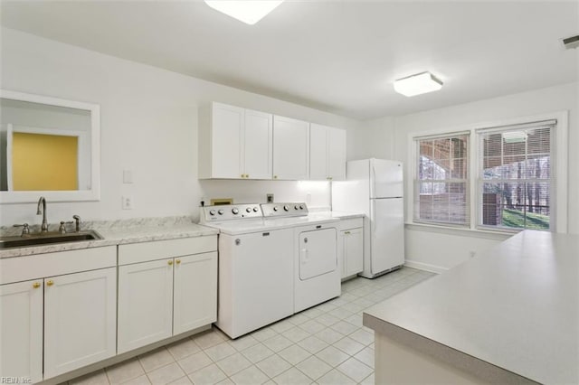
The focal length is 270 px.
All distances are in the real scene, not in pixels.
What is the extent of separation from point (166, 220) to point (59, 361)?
1.28 metres

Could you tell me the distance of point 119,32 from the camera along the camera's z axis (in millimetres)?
2094

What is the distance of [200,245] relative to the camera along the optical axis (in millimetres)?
2367

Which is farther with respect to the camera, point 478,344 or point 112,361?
point 112,361

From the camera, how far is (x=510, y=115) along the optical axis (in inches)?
138

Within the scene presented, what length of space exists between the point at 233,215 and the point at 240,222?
197mm

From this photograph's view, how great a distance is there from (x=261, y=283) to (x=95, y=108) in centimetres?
211

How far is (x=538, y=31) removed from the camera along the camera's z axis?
81.3 inches

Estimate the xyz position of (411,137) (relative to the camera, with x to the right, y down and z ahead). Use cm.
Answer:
(197, -88, 441)

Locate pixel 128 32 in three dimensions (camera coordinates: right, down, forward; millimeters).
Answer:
(-1240, -1234, 2094)

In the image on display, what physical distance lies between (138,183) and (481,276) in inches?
106

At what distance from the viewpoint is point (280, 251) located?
8.63 ft

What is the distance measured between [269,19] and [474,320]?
6.85 ft

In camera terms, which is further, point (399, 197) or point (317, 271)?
point (399, 197)

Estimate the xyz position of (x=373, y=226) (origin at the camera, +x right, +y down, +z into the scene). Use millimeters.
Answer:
(1174, 476, 3824)

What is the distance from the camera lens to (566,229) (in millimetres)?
3131

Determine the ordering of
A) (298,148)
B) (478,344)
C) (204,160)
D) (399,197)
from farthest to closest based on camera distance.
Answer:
(399,197) > (298,148) > (204,160) > (478,344)

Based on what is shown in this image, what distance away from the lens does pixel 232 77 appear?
2930 mm

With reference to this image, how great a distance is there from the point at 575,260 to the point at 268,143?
2623mm

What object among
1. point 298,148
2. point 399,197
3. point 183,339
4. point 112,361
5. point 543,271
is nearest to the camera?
point 543,271

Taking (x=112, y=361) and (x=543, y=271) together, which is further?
(x=112, y=361)

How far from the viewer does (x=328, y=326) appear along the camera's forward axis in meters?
2.58

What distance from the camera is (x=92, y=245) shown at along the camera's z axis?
185cm
